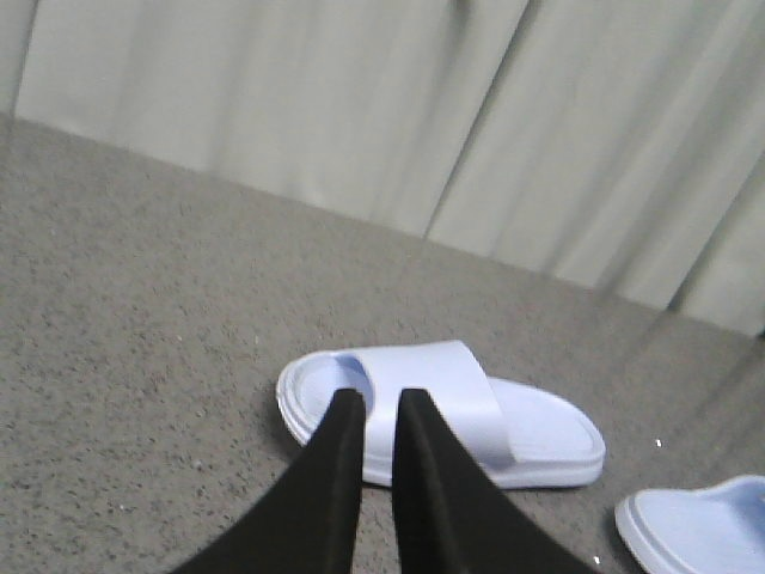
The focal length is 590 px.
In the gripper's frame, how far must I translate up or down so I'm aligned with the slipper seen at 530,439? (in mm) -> 174 millimeters down
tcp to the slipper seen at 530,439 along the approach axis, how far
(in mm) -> around 227 millimeters
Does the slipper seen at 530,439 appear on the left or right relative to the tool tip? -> right
